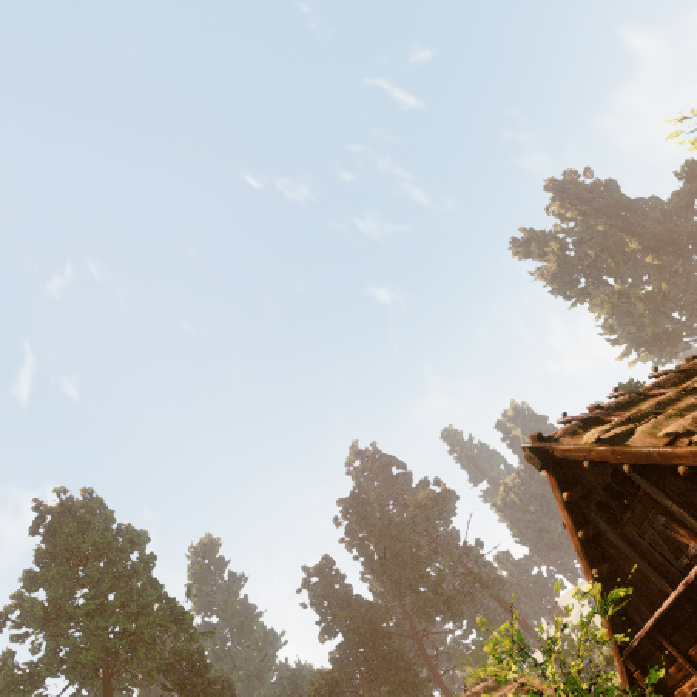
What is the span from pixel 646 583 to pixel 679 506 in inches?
110

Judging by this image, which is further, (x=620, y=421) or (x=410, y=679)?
(x=410, y=679)

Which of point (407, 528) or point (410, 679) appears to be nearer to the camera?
point (410, 679)

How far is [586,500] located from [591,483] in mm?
615

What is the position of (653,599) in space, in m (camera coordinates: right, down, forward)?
(7.11, 5.89, 11.15)

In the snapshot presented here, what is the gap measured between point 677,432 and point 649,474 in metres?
1.13

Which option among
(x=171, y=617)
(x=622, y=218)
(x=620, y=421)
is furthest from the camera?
(x=622, y=218)

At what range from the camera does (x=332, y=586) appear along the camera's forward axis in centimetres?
6617

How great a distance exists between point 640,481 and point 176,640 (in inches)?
2414

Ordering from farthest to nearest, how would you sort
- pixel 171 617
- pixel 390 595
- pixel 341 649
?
pixel 390 595, pixel 341 649, pixel 171 617

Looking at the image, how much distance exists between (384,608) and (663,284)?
62300mm

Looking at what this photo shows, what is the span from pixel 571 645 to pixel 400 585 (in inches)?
885

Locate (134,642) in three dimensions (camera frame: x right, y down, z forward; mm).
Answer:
(-21418, 29614, 47791)

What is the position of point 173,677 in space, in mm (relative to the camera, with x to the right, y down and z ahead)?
(-18371, 34713, 49774)

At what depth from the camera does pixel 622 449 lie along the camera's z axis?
996cm

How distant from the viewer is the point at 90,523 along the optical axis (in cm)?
5969

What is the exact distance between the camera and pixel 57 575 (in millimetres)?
51740

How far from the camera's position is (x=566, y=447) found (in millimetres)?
11364

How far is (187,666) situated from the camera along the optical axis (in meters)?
51.1

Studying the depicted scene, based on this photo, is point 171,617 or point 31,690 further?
point 171,617

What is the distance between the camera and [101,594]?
49.3m

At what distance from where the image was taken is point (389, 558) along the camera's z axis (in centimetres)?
6255

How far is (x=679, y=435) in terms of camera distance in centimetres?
950
